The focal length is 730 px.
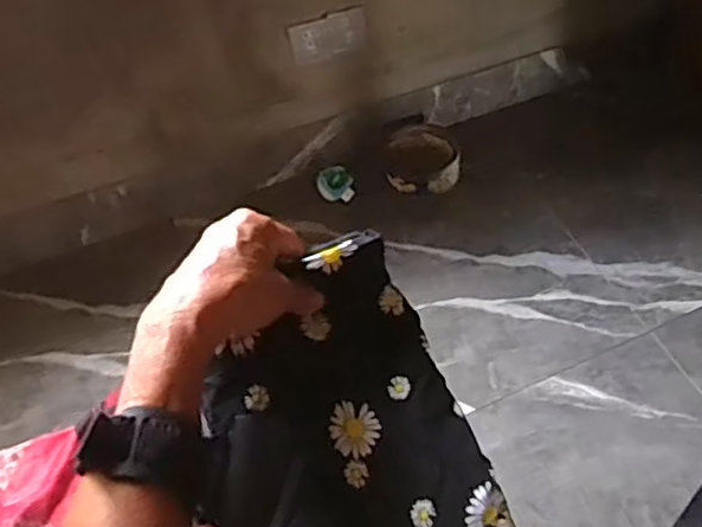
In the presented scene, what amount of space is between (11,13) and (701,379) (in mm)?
1557

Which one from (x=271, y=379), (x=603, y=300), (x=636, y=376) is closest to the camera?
(x=271, y=379)

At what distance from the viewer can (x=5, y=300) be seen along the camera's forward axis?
1786mm

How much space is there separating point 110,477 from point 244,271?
0.427 ft

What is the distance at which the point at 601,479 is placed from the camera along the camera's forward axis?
1336mm

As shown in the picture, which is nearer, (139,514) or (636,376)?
(139,514)

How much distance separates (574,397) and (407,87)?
38.96 inches

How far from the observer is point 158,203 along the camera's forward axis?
1.864 m

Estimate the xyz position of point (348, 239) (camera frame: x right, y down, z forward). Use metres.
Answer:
(0.001, -0.014, 0.488)

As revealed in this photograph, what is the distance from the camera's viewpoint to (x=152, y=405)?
36.0 centimetres

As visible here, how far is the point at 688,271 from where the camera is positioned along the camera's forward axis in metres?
1.786

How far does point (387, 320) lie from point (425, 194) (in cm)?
150.6

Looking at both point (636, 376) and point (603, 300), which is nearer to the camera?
point (636, 376)

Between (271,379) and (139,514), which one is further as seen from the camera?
(271,379)

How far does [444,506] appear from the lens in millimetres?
420

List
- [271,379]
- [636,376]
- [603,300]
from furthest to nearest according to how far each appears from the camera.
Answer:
1. [603,300]
2. [636,376]
3. [271,379]

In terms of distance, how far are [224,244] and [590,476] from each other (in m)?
1.133

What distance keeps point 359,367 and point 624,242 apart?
1603 millimetres

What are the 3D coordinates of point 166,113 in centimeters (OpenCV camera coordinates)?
(-39.8, -32.5, 175.4)

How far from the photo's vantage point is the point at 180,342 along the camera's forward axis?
1.247ft

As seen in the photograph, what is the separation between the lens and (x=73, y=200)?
1.798m

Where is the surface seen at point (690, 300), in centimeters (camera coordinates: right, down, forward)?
(82.8, 8.9, 167.1)

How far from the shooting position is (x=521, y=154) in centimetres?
200.2
